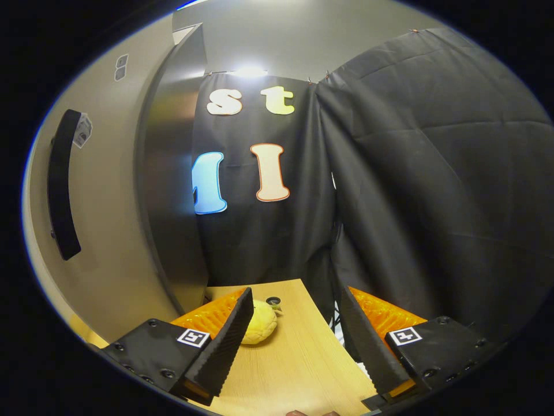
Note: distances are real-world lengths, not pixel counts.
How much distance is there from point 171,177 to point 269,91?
90.8 cm

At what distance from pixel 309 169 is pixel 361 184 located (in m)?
0.309

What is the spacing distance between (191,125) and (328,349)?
90.5cm

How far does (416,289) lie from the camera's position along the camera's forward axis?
44.0 cm

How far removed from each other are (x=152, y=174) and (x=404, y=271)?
2.593 ft

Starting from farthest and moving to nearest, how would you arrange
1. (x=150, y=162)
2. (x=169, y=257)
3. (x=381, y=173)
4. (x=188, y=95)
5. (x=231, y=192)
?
(x=231, y=192) → (x=381, y=173) → (x=188, y=95) → (x=169, y=257) → (x=150, y=162)

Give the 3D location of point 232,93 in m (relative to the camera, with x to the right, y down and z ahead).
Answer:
(-0.273, -0.739, 0.843)

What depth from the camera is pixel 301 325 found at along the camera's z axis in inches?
19.41

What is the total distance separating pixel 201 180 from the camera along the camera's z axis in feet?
2.456

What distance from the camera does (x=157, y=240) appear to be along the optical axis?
30.1 cm

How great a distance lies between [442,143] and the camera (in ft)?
1.130

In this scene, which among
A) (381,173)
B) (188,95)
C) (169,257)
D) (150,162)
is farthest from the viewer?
(381,173)

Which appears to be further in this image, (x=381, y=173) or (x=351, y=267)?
(x=351, y=267)

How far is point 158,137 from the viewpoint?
0.992 ft

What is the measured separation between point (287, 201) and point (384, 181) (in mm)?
466

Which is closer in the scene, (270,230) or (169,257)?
(169,257)

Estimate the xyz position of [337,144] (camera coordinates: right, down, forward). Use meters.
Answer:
(0.298, -0.363, 0.840)

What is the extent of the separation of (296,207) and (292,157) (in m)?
0.297

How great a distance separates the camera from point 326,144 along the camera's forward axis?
0.924 metres

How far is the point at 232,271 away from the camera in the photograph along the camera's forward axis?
31.91 inches

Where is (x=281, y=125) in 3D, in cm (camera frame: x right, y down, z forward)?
(1.6, -51.3, 91.5)

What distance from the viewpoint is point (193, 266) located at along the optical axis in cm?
49.7

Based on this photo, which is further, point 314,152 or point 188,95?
point 314,152
